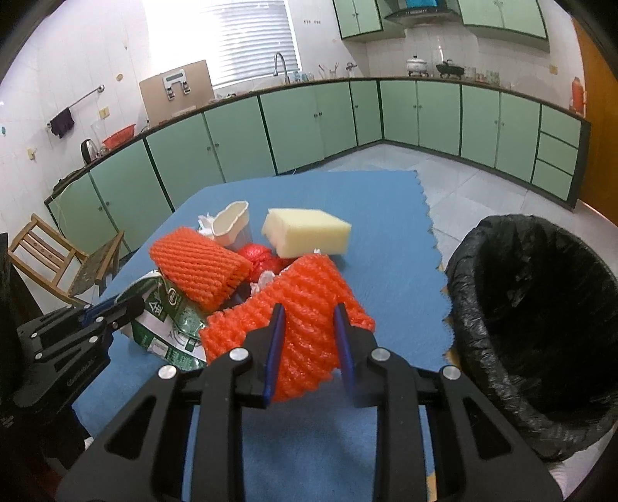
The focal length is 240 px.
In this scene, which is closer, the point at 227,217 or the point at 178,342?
the point at 178,342

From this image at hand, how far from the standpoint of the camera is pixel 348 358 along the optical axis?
76 mm

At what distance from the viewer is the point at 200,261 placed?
0.709 feet

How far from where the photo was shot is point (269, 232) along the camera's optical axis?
0.285 m

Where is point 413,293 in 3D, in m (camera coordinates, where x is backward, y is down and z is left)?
(-0.227, 0.042, -0.106)

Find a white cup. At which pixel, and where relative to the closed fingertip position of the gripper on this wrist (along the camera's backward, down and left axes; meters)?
[232,224], offset (-0.124, -0.068, 0.088)

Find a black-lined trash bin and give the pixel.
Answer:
[541, 309]

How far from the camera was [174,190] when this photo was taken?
1.390 meters

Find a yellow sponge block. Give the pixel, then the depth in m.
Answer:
(305,230), 0.238 m

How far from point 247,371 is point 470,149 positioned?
2215 millimetres

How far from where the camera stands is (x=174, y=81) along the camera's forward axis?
1147 millimetres

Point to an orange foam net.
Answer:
(305, 305)

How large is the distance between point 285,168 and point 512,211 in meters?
1.703

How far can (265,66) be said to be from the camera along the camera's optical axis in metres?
1.699

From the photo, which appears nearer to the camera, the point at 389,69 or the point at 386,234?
the point at 386,234

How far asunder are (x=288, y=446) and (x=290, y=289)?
4.97 inches

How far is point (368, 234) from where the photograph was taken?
31.7cm

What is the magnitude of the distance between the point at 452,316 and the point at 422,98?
222.3 centimetres

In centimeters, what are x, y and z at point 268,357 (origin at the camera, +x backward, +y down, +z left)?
(-7.6, 3.6, 1.5)

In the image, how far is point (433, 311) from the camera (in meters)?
0.203

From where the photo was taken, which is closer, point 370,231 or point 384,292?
point 384,292

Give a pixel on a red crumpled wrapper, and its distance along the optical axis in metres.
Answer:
(259, 259), 0.250 metres
